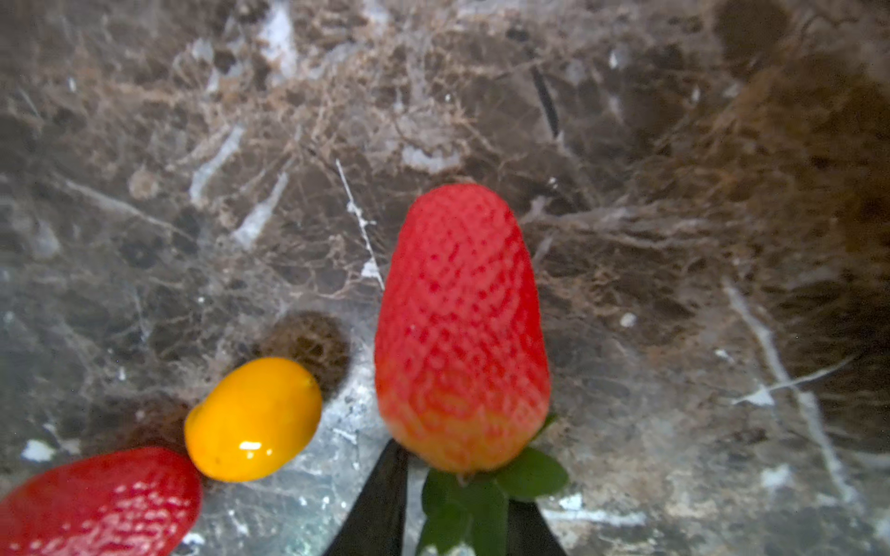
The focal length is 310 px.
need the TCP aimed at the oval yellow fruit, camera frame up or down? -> up
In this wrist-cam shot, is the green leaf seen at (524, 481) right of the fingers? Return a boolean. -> true
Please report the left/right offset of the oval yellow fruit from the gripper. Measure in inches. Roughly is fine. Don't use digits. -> left: two inches
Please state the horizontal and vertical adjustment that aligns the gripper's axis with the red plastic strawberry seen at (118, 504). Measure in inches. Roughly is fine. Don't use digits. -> left: three inches, then down: zero inches
